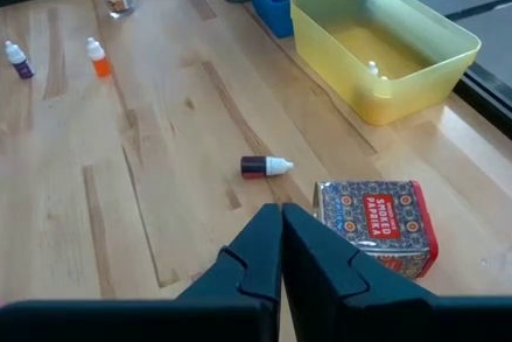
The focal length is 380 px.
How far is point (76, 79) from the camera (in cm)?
47.8
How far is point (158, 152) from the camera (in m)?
0.39
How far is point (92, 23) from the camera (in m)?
0.56
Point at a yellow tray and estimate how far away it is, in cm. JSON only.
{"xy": [363, 25], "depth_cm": 50.4}
